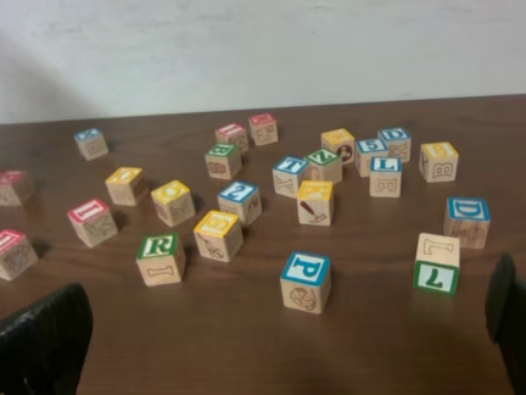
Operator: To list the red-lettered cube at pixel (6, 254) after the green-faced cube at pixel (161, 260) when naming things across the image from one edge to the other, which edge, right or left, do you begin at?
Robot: Right.
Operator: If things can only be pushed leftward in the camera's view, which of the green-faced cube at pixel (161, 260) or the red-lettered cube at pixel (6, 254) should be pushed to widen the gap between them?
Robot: The red-lettered cube.
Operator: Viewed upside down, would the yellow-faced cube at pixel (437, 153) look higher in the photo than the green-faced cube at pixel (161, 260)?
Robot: No.
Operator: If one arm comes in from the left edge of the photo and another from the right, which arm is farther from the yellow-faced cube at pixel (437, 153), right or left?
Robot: Left.
